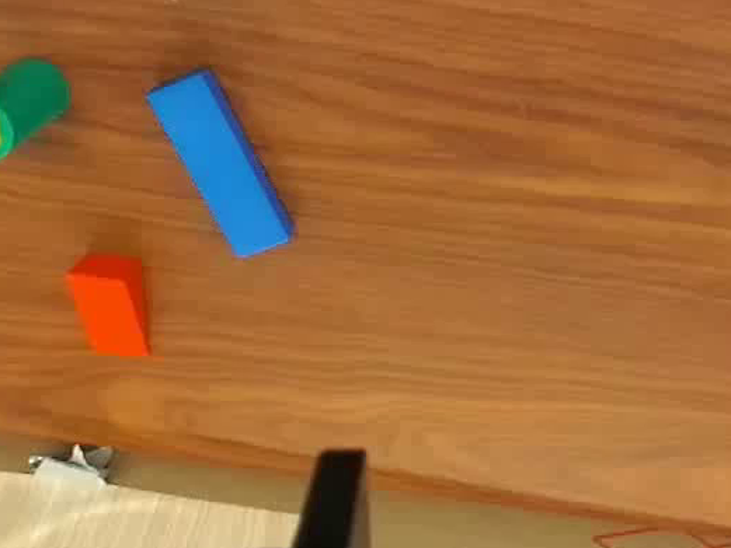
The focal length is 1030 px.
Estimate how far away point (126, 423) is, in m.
0.605
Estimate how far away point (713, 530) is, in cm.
60.2
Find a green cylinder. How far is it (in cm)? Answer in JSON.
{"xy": [32, 96], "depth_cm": 46.8}
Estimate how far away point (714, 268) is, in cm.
51.0
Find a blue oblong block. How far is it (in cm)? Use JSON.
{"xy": [188, 103], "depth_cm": 47.7}
